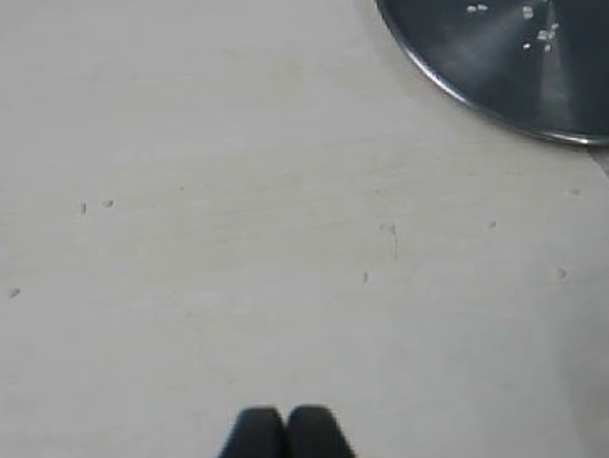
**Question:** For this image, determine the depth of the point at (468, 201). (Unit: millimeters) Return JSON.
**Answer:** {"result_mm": 390}

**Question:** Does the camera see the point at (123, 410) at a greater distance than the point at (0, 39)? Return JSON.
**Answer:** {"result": false}

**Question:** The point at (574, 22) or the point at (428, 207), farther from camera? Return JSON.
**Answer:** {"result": "point at (574, 22)"}

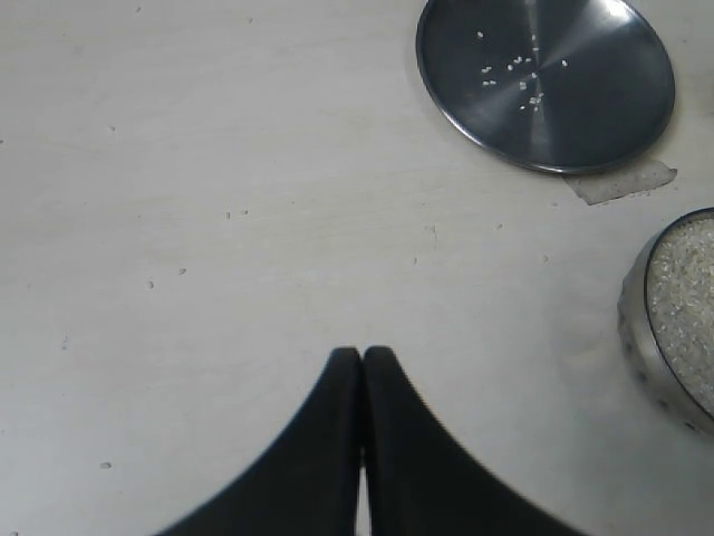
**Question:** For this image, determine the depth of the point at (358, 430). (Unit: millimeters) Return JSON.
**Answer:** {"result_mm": 90}

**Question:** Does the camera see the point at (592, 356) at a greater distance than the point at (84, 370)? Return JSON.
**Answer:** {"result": true}

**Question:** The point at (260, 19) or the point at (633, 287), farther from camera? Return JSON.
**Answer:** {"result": "point at (260, 19)"}

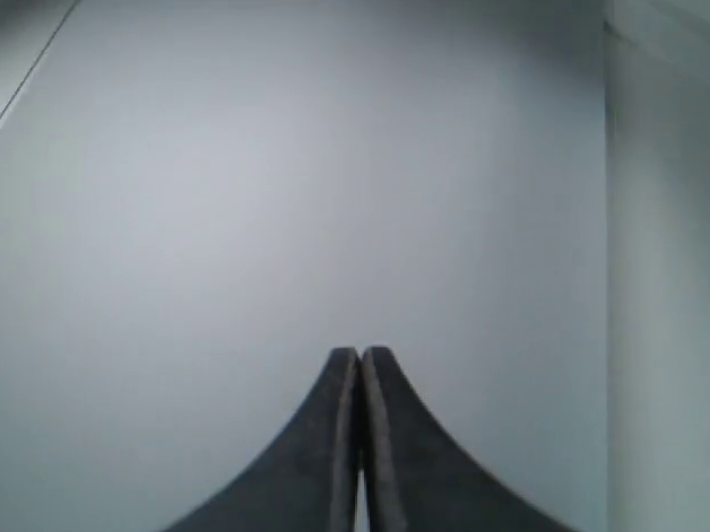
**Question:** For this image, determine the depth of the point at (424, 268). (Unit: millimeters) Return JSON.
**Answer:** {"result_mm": 462}

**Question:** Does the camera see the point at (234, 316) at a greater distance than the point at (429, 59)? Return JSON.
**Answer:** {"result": false}

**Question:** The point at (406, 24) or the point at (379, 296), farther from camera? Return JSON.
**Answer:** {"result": "point at (406, 24)"}

